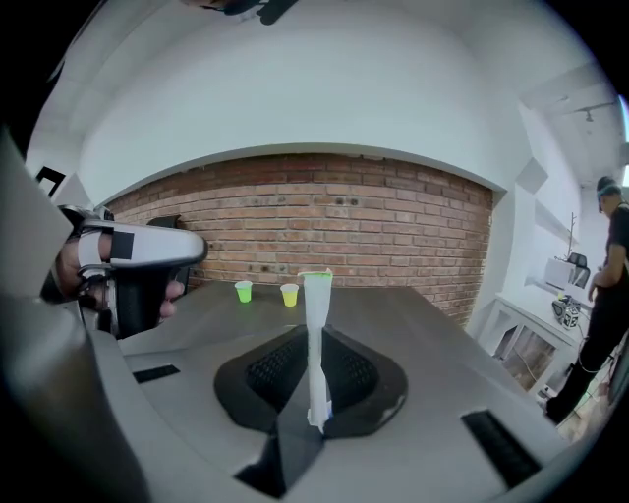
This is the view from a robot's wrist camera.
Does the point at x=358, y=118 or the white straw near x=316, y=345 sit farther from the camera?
My answer is the point at x=358, y=118.

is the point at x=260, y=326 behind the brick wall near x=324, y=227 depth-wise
No.

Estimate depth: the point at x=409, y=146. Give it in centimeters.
It's about 49.4 cm away.

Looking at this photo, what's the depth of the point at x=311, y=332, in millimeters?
Its depth is about 104 mm.

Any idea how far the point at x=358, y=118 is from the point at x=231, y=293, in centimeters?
It's about 97.5 cm.

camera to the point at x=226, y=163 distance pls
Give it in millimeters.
660 mm, roughly.

